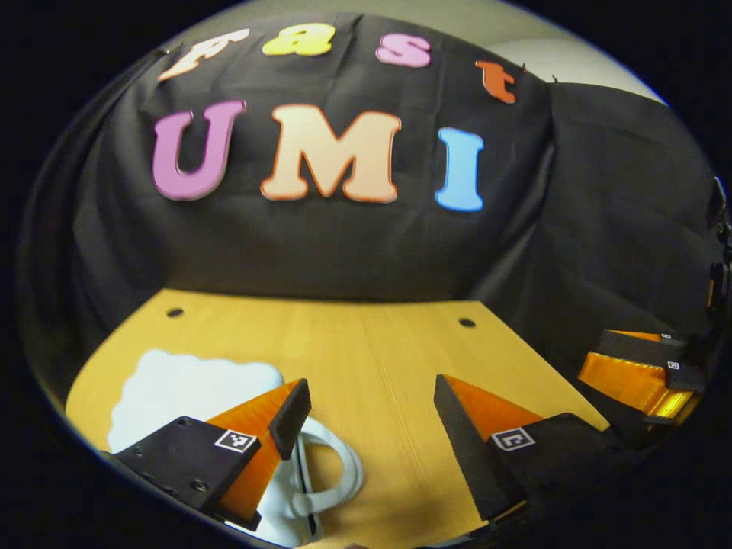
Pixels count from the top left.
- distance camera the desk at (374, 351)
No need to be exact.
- approx. 0.52 m
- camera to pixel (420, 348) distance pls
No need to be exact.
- approx. 0.54 m
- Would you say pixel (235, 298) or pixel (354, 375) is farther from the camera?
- pixel (235, 298)
